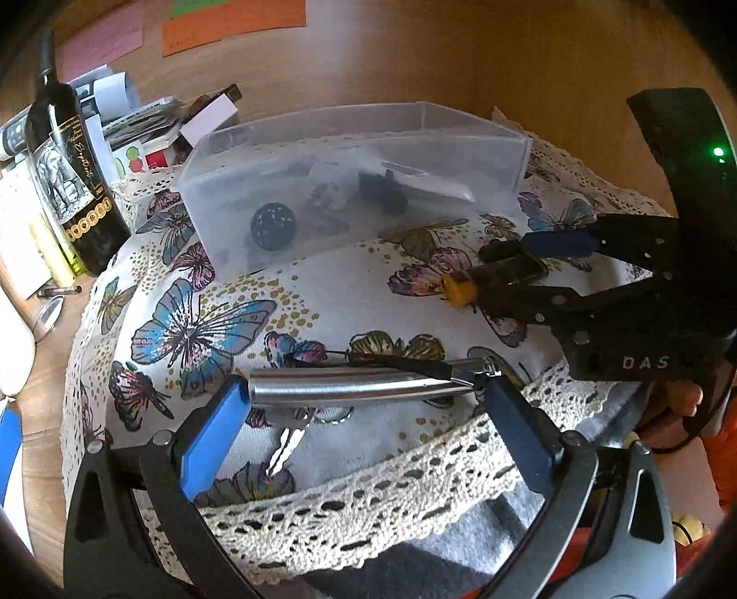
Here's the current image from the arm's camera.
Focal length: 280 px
Prompt: Tell me the distance between the camera and the white box at pixel x=210, y=116.
Response: 0.243 metres

Prompt: Of the two, point x=430, y=340 and point x=333, y=419, which is closest to the camera?
Response: point x=333, y=419

Prompt: At what distance from the camera does point x=250, y=521 appear?
Response: 0.074 metres

Prompt: What is the direct line distance between the white box at pixel x=210, y=116 and the dark ball at pixel x=272, y=226?
Response: 0.233 metres

Prompt: What distance separates point x=388, y=249 from point x=250, y=190?
Response: 0.094 metres

Prompt: Nearer to camera: the dark ball at pixel x=272, y=226, or point x=173, y=144?
Response: the dark ball at pixel x=272, y=226

Prompt: Where along the depth axis is point x=388, y=249, counting from the camera?
Response: 0.184 metres

